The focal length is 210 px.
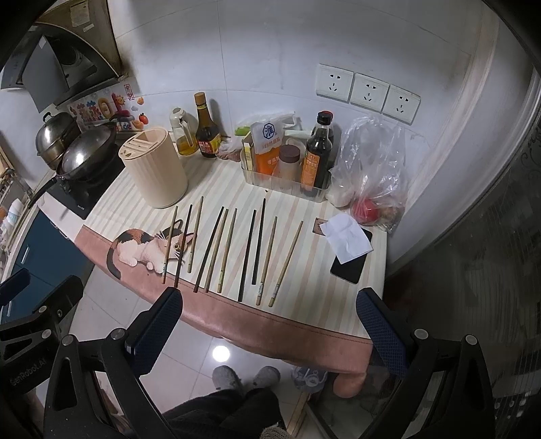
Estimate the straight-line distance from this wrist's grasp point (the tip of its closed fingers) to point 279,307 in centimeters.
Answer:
33.7

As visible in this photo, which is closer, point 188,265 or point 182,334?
point 188,265

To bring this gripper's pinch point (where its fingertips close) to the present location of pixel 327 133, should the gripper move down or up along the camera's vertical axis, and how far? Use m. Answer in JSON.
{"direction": "up", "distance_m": 0.262}

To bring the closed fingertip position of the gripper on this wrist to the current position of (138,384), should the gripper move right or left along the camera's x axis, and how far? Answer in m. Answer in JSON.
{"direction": "left", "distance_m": 0.044}

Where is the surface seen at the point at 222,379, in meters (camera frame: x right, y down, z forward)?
(-0.253, 0.805, 0.884)

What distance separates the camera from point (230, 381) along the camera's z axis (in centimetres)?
88.2

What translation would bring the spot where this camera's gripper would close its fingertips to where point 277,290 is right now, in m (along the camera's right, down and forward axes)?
(0.015, 0.101, 0.328)

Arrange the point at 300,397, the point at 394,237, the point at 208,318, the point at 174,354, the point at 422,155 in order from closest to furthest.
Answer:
the point at 208,318
the point at 422,155
the point at 394,237
the point at 300,397
the point at 174,354

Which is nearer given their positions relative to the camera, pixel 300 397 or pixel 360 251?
pixel 360 251

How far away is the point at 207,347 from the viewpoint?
1.027 m

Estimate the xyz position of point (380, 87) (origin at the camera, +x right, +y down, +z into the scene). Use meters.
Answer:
(0.267, -0.345, 0.367)

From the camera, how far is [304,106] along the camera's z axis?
0.500 metres

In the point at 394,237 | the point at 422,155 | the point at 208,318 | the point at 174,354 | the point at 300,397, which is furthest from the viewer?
the point at 174,354

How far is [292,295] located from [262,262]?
0.108 metres

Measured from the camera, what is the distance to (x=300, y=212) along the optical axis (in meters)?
0.568

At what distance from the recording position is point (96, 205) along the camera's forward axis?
1.926ft

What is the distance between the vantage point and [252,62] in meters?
0.422

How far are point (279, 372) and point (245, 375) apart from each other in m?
0.190

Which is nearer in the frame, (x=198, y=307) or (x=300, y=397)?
(x=198, y=307)

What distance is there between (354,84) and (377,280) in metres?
0.494

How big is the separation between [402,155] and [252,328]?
56.2 cm

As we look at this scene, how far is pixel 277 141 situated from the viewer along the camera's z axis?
1.790 feet

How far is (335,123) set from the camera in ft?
1.677

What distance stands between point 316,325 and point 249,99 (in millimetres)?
627

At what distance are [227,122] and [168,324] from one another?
26.75 inches

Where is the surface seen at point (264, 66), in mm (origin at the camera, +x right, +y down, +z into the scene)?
(-14, -429, 424)

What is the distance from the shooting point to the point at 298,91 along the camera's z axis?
1.523 ft
